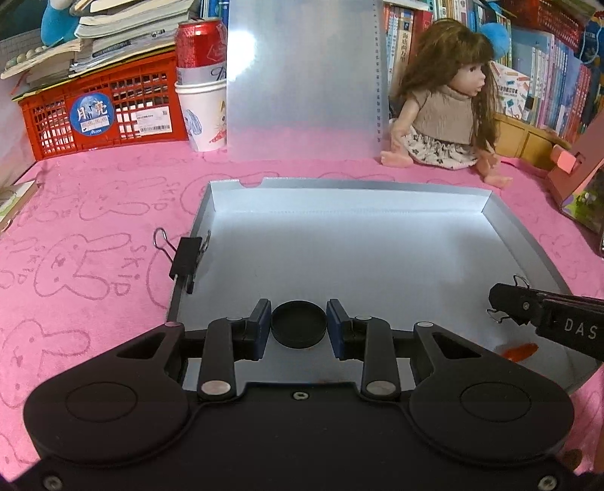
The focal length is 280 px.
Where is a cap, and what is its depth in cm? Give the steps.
Pixel: (298, 328)
Edges: (298, 300), (298, 349)
Span in pixels = 349 - 300 = 49 px
Actual span ≈ 3.0 cm
Distance = focal length * actual span / span in pixels = 280 * 3.0 / 49 = 17.1 cm
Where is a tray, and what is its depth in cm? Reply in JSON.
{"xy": [529, 241], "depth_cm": 21.2}
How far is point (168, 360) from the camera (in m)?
0.069
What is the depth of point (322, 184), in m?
0.252
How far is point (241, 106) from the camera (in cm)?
33.1
